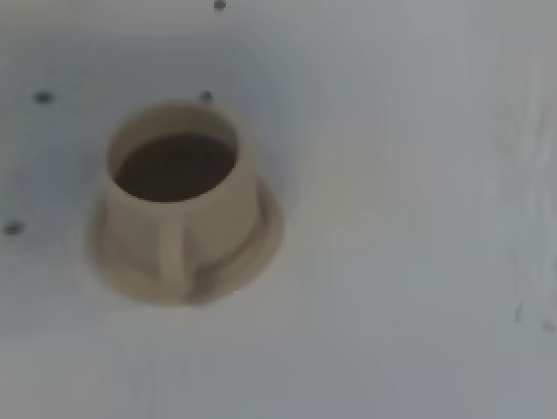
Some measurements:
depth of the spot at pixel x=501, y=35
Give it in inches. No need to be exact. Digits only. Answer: 21
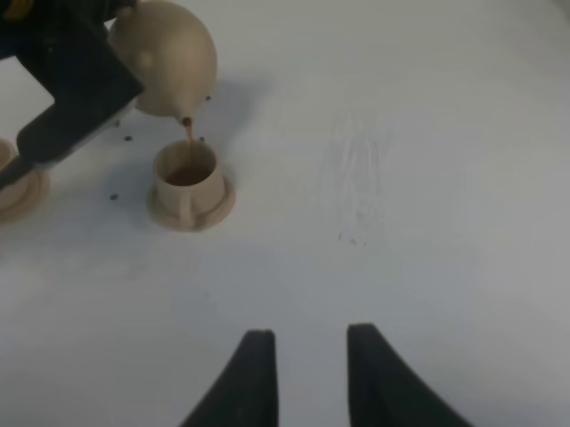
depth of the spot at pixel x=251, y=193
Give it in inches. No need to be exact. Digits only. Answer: 18
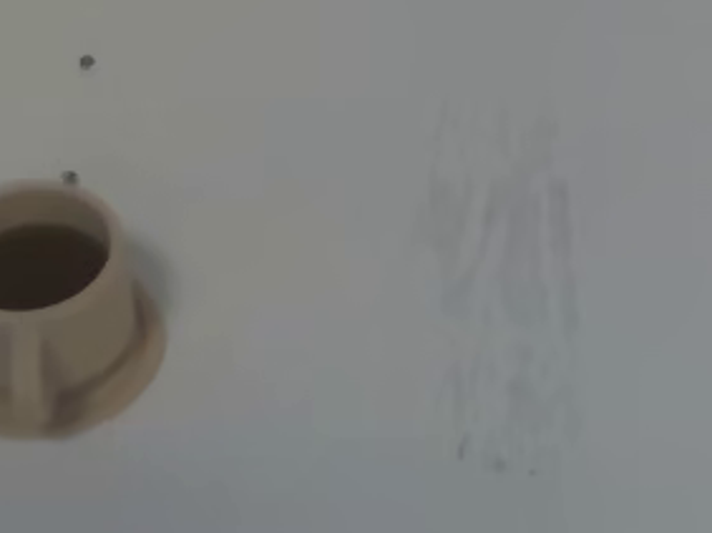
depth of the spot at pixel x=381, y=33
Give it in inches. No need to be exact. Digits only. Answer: 22
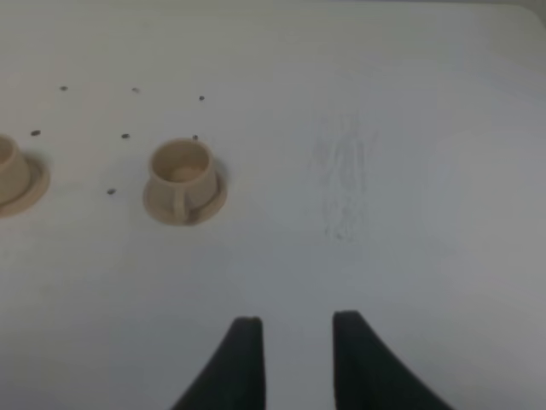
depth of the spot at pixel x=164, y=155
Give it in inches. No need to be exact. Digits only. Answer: 17
